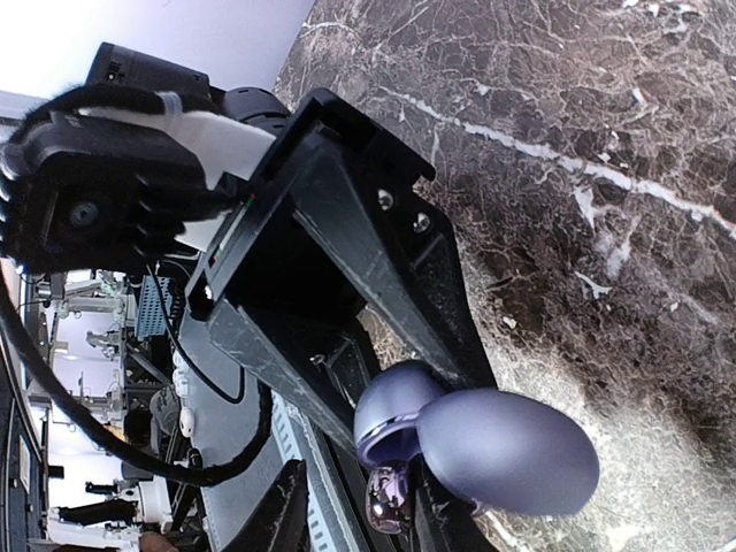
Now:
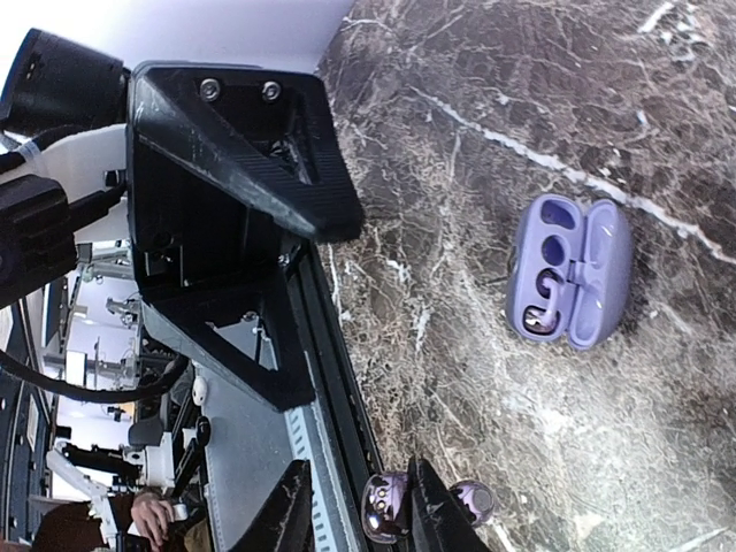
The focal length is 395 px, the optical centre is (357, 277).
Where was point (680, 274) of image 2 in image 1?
[698, 260]
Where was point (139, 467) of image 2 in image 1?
[135, 503]
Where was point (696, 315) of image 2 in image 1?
[720, 303]
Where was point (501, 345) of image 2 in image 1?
[508, 355]
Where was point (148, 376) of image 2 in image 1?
[136, 407]
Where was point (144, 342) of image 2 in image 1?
[128, 373]
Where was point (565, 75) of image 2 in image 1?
[548, 58]
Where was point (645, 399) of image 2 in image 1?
[674, 399]
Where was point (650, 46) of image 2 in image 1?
[637, 20]
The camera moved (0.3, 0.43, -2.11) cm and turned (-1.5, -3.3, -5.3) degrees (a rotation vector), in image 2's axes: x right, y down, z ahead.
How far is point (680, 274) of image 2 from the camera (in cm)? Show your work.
In image 1: (698, 260)
Lens distortion: too large to triangulate
Estimated depth ≈ 12.2 cm
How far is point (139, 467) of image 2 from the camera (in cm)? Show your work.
In image 1: (135, 503)
Lens distortion: too large to triangulate
Estimated depth ≈ 80.5 cm
